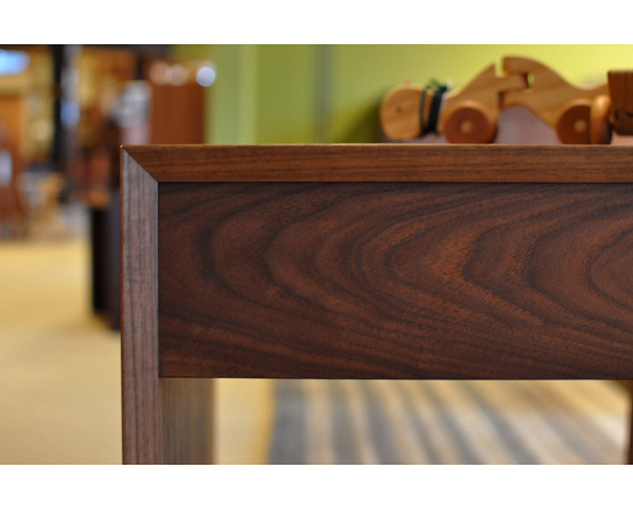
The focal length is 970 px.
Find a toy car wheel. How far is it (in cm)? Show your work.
Pixel: (469, 124)
Edge pixels: (442, 125), (496, 122)
Size in the image = sqrt((496 - 442)**2 + (125 - 122)**2) = 54 px
Real size ~ 3.9 cm
Depth = focal length * real size / size in the image = 970 * 3.9 / 54 = 70.1 cm
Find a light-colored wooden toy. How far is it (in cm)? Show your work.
Pixel: (511, 92)
Edge pixels: (380, 109), (632, 100)
Size in the image = sqrt((632 - 380)**2 + (109 - 100)**2) = 252 px
Real size ~ 18.6 cm
Depth = focal length * real size / size in the image = 970 * 18.6 / 252 = 71.6 cm
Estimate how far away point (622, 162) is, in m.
0.530
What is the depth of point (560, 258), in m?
0.542
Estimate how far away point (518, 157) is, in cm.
53.1
